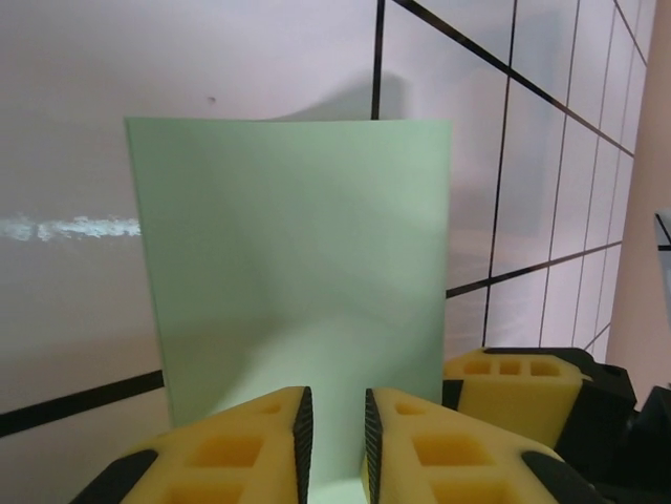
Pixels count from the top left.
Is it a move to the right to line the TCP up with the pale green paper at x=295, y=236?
No.
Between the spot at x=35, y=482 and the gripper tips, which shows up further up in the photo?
The gripper tips.
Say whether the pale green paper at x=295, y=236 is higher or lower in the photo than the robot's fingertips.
Higher.
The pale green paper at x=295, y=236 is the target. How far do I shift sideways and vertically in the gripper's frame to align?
0.012 m left / 0.028 m up.
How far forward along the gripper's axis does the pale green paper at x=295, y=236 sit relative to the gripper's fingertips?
Around 0.030 m.
